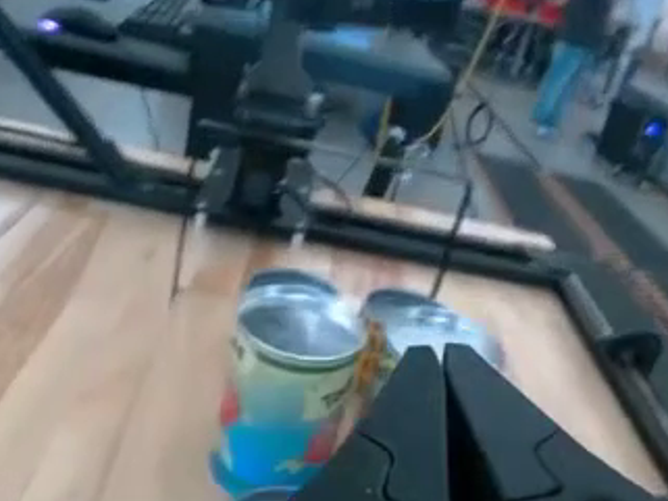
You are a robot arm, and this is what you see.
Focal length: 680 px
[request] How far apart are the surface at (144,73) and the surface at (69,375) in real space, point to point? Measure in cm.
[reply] Approximately 79.4 cm
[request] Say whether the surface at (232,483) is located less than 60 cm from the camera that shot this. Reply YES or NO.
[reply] YES
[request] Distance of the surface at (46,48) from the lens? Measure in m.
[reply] Approximately 1.132 m
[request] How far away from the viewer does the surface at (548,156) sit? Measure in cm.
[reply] Approximately 513.4 cm
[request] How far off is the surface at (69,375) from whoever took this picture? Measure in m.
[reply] Approximately 0.489 m
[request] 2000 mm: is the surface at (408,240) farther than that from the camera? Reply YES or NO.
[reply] NO
